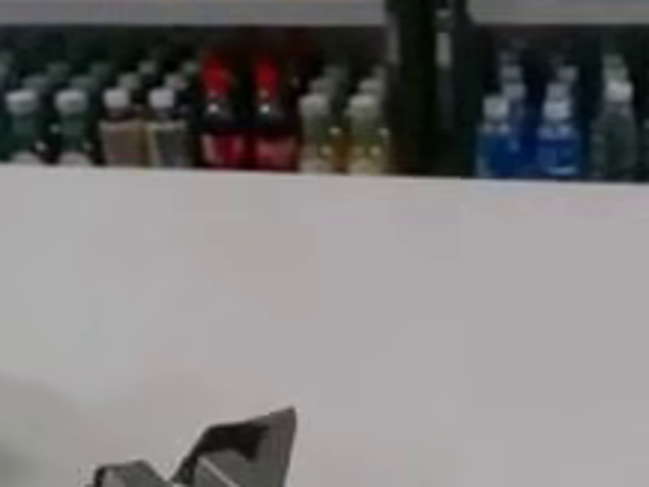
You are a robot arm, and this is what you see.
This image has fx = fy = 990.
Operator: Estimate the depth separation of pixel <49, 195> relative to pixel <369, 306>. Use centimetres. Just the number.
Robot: 14.2
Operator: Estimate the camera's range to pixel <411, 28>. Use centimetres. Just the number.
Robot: 119.2
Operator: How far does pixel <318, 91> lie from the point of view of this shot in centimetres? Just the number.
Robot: 142.2
